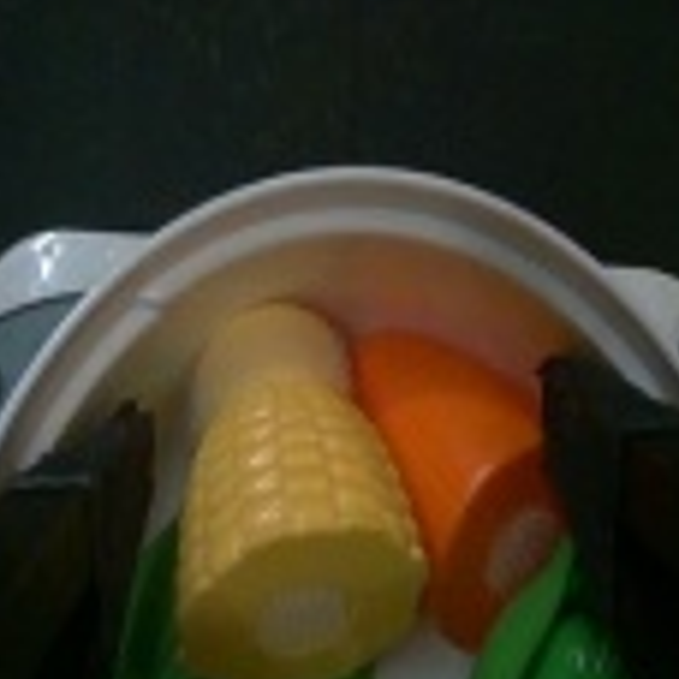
The camera is separated from the surface at x=646, y=527 by 11.7 cm.
The surface at x=26, y=556 and the surface at x=646, y=527 sit about 7.4 cm from each other.
The distance from the camera to the surface at x=205, y=396 is 15.1 cm.
Relative to the camera, the surface at x=312, y=282 sits at a depth of 15.2 cm.
The segment joining the surface at x=312, y=282 and the surface at x=110, y=604 has a length of 5.0 cm.
The camera depth at the surface at x=574, y=139 is 23.8 cm.
Relative to the camera, the surface at x=598, y=68 sits at a depth of 24.3 cm.
